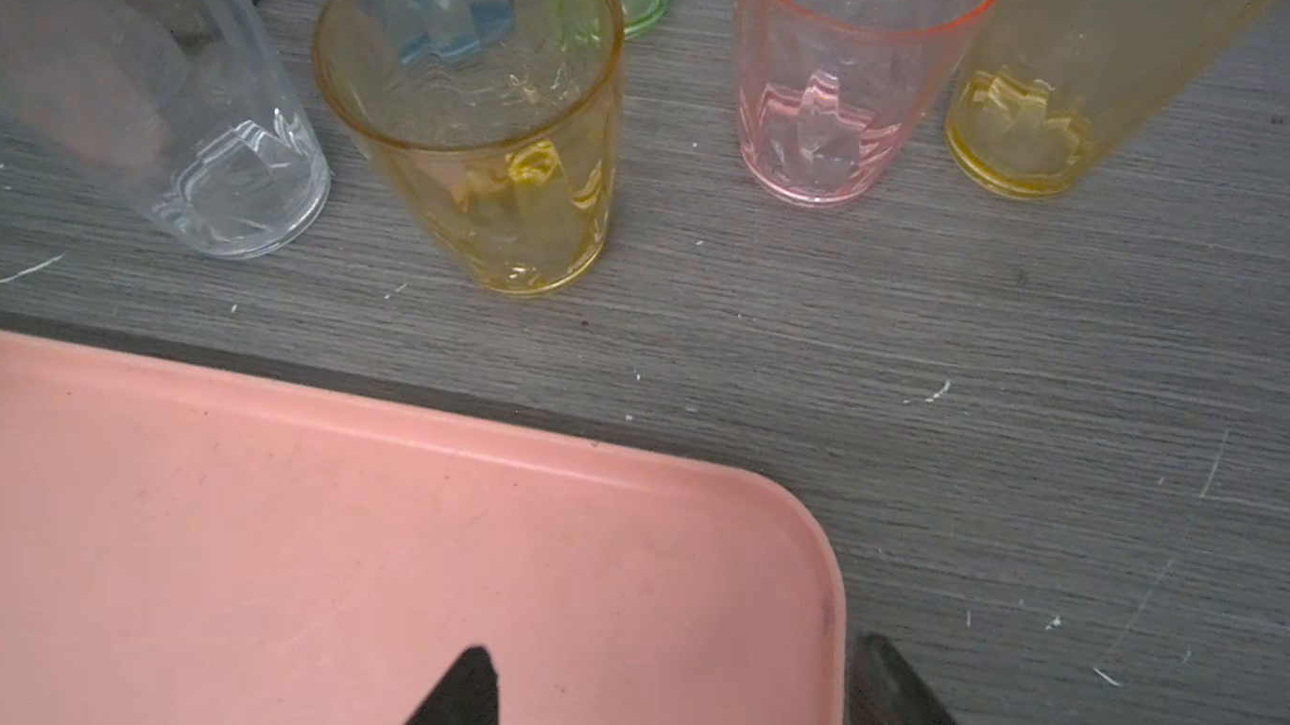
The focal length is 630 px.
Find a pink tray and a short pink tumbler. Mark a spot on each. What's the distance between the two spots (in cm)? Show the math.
Pink tray: pixel (170, 574), depth ≈ 19.4 cm
Short pink tumbler: pixel (838, 86), depth ≈ 19.9 cm
Gap in the image plane ≈ 24.9 cm
Depth gap = 19.9 − 19.4 = 0.5 cm
Total distance = √(gap in the image plane² + depth gap²) = √(24.9² + 0.5²) = 24.9 cm
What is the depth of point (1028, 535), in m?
0.20
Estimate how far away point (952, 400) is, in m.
0.23
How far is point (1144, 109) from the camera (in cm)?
21.8
